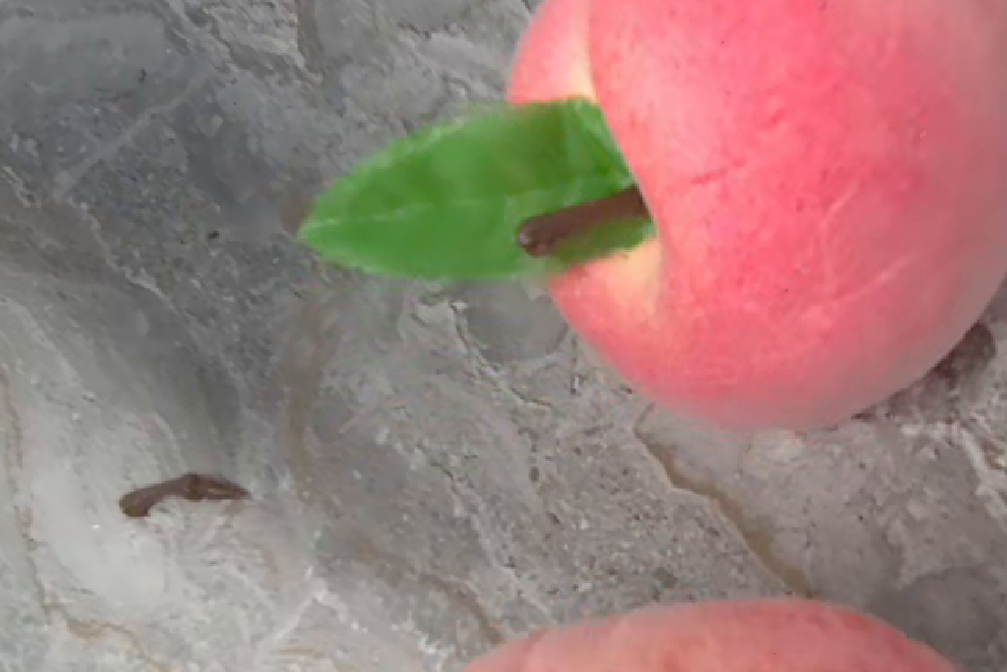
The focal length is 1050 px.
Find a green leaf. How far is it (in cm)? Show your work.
Pixel: (431, 211)
Edges: (307, 244), (623, 163)
Span in the image = √((623 - 307)² + (244 - 163)²) = 326 px
Physical span ≈ 4.0 cm
Distance from the camera = focal length · physical span / span in the image = 1050 · 4.0 / 326 = 12.9 cm
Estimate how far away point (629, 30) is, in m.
0.12
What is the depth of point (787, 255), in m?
0.12
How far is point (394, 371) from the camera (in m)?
0.22
